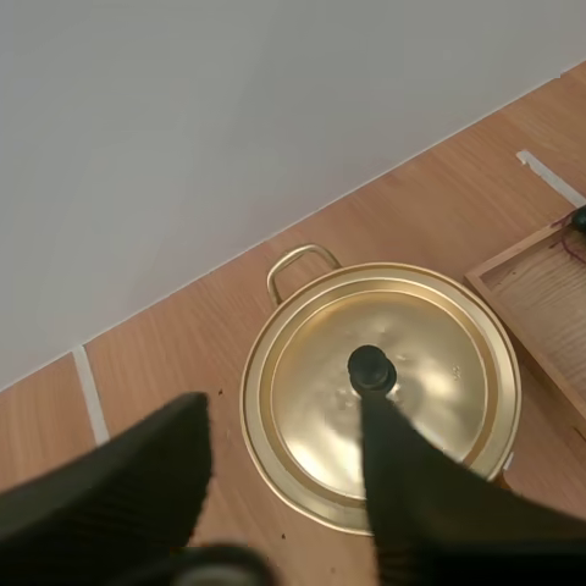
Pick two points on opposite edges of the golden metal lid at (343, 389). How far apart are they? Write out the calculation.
Real size ≈ 17.0 cm
Edge pixels: (246, 365), (514, 432)
Size in the image = √((514 − 246)² + (432 − 365)²) = 276 px
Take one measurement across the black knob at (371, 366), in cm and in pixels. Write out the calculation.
Real size ≈ 2.5 cm
Edge pixels: (371, 345), (373, 389)
Size in the image = √((373 − 371)² + (389 − 345)²) = 44 px
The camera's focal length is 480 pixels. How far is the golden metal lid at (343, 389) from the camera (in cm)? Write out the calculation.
Depth = focal length × real size / size in the image = 480 × 17.0 / 276 = 29.6 cm
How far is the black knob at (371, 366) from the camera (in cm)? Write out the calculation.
Depth = focal length × real size / size in the image = 480 × 2.5 / 44 = 27.3 cm
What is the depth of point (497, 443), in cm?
26.0
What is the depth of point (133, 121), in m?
0.312
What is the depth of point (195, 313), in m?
0.437
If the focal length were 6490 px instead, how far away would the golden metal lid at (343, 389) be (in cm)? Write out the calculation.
Depth = focal length × real size / size in the image = 6490 × 17.0 / 276 = 399.7 cm
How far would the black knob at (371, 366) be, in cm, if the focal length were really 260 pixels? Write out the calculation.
Depth = focal length × real size / size in the image = 260 × 2.5 / 44 = 14.8 cm
